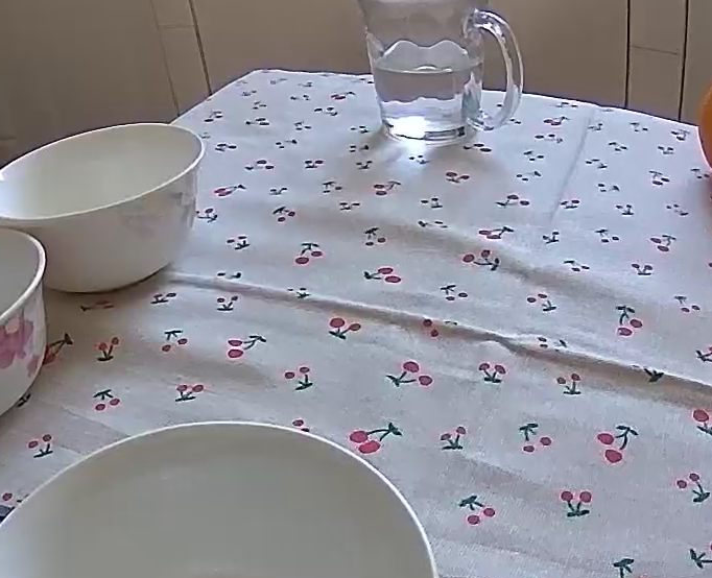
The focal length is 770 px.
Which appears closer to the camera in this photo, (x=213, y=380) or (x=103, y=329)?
(x=213, y=380)

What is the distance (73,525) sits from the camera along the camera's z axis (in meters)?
0.165

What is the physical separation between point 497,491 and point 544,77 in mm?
1067

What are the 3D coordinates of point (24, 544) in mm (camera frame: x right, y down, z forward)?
(-75, 56, 157)

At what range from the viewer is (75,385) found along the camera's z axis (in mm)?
307

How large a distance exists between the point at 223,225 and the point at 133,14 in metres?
1.169

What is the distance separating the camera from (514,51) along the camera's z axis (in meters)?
0.432

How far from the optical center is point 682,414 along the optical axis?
0.274 m

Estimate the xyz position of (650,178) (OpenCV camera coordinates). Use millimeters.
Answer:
(174, -72, 439)

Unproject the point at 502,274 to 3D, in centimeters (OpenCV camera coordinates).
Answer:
(6.7, -0.8, 35.3)

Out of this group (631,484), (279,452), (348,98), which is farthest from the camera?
(348,98)

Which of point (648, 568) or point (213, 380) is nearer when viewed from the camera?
point (648, 568)

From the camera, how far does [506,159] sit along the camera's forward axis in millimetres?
460

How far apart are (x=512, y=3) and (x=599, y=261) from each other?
35.89 inches

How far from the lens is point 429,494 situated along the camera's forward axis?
0.247 meters

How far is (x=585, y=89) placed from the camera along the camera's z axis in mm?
1180

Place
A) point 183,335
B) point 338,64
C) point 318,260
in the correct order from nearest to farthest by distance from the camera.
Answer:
point 183,335 < point 318,260 < point 338,64

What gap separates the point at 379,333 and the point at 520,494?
10.0 centimetres

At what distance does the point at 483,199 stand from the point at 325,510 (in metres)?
0.279

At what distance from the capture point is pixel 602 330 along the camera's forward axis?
1.044 ft

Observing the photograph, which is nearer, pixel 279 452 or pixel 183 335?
pixel 279 452

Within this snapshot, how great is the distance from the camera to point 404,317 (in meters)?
0.327

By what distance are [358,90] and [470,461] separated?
376 millimetres
